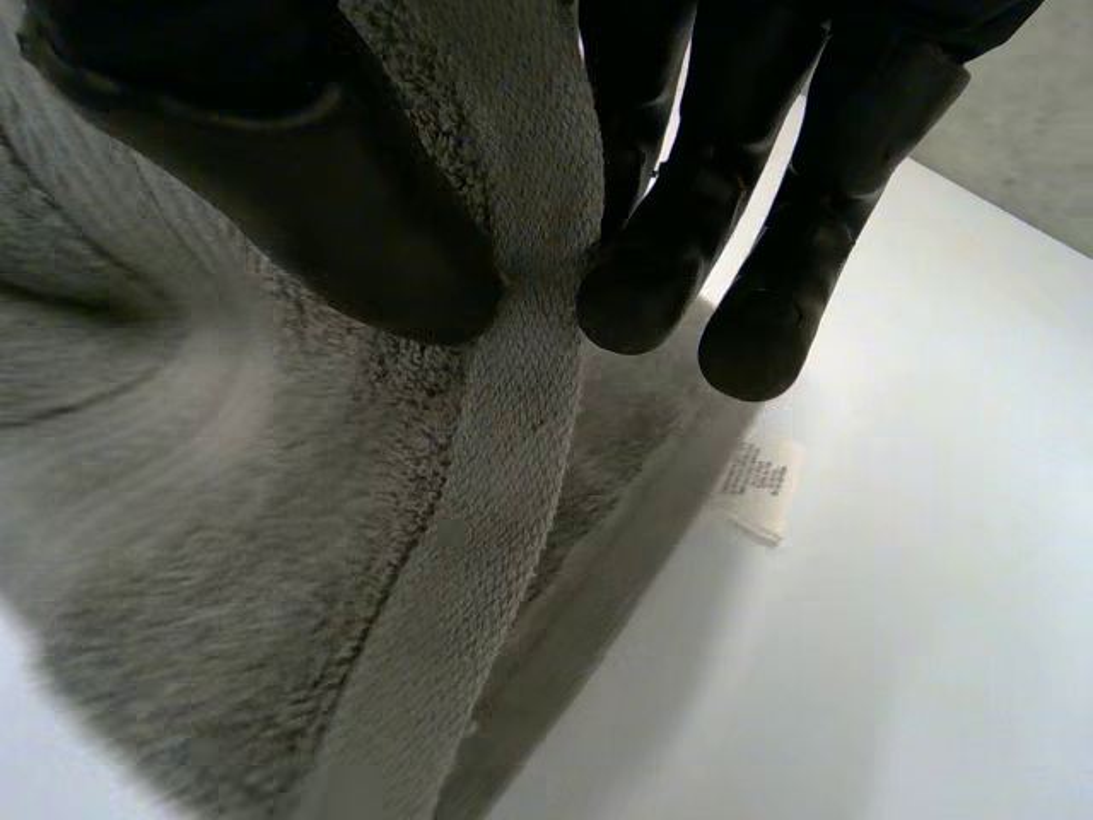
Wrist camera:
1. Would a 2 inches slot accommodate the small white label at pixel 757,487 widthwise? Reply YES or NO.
YES
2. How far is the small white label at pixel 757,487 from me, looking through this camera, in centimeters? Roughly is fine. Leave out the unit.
22
